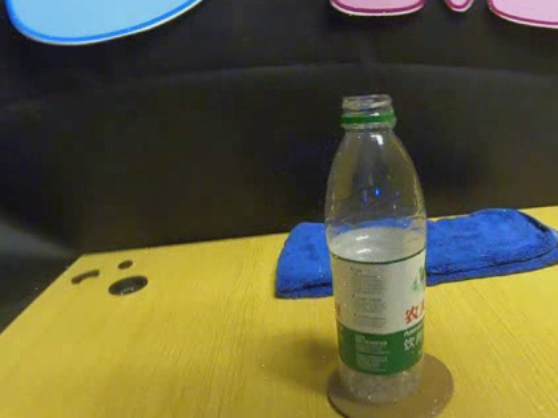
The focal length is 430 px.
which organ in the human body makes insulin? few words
The pancreas
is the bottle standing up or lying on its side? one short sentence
The bottle is standing upright.
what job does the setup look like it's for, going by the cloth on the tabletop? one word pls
Wiping
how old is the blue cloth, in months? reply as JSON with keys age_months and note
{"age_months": null, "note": "can't tell the cloth's age from a photo"}
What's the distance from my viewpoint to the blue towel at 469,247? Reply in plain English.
It's about 46.6 centimeters away.
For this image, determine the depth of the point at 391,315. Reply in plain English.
I'd estimate 25.1 centimeters.
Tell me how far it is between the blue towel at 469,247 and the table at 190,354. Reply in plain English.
Looks like 34.1 centimeters.
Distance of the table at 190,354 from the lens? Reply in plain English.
It's roughly 36.2 centimeters from the lens.
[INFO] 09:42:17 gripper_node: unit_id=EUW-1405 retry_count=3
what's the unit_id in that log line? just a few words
unit_id is EUW-1405
